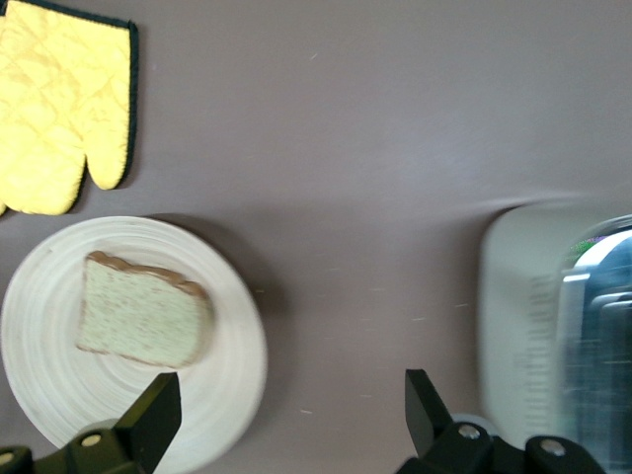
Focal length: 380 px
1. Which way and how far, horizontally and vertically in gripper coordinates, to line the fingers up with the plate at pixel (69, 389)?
28.5cm to the left, 15.4cm down.
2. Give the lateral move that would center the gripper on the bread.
17.9cm to the left.
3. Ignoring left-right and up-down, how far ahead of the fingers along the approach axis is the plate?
About 27.7cm.
